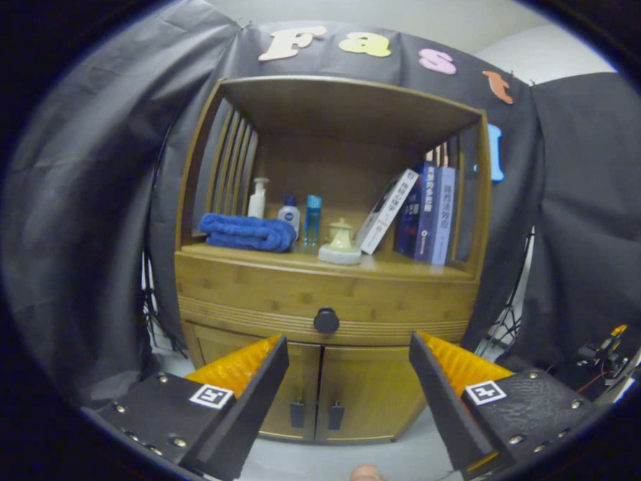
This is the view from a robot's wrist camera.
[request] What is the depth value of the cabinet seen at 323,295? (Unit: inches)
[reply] 14.0
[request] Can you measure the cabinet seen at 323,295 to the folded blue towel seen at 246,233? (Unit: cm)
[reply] 19.1
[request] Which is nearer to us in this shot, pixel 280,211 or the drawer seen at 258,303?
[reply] drawer seen at 258,303
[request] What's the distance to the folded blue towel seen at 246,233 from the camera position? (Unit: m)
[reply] 0.420
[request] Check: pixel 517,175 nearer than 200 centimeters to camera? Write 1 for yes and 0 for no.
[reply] 1
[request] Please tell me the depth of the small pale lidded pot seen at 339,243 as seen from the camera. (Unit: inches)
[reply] 16.0
